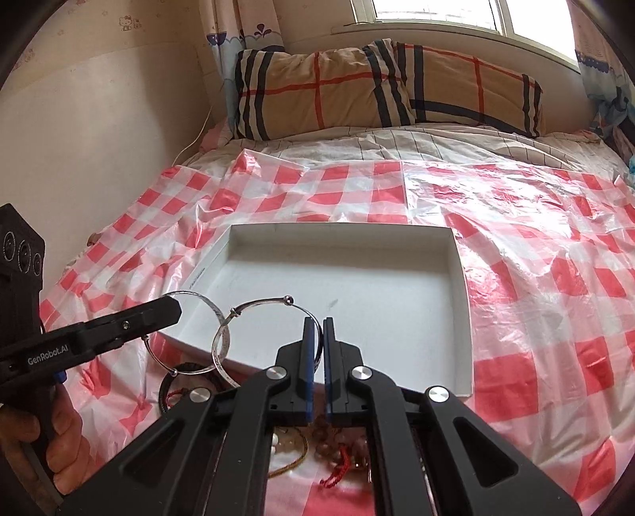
Is distance camera to point [324, 160] smaller than 100 cm? yes
How much distance separates the camera from point [360, 225], in centimeters? Round it. The camera is 28 cm from point [360, 225].
distance from point [191, 318] to point [402, 205], in centimeters? Round it. My estimate is 34 cm.
Of point [402, 205] and point [265, 224], which one is farther from the camera? That's point [402, 205].
Judging by depth only, is point [411, 191] nearer to the viewer than point [354, 266]? no
